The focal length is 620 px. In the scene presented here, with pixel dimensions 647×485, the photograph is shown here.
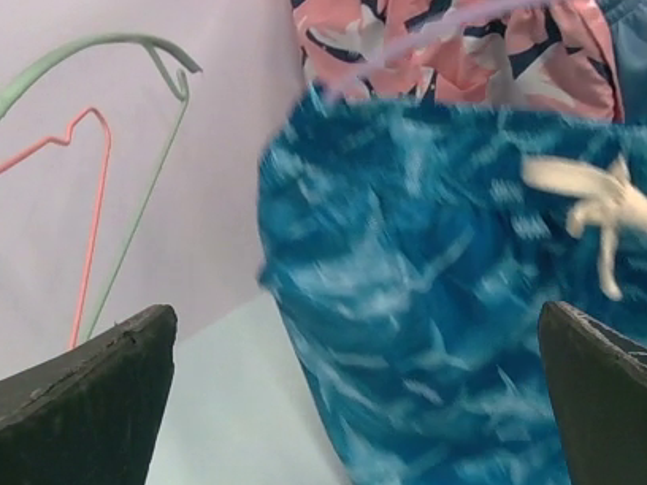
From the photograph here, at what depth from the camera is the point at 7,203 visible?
0.649 meters

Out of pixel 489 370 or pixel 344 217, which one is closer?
pixel 344 217

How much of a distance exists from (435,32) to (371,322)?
23.8 cm

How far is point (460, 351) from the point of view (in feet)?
1.282

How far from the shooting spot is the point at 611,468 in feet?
0.340

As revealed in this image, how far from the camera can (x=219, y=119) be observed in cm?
70.4

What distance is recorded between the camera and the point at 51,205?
2.201ft

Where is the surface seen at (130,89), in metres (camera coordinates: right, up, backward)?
(-0.196, 0.156, -0.644)

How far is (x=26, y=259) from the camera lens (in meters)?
0.690

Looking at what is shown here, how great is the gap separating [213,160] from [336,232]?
0.388 meters

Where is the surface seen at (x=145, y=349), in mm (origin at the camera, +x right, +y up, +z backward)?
(-37, -22, -131)

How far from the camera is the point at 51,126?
62.9cm

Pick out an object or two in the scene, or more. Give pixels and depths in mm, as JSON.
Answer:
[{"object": "shorts", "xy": [454, 286], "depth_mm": 369}]

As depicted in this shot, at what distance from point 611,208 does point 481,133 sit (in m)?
0.077

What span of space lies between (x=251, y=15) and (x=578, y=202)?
456mm

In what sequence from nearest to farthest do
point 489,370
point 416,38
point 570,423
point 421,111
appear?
point 570,423 → point 421,111 → point 489,370 → point 416,38

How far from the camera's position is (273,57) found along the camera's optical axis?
693 mm

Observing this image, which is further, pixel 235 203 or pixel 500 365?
pixel 235 203
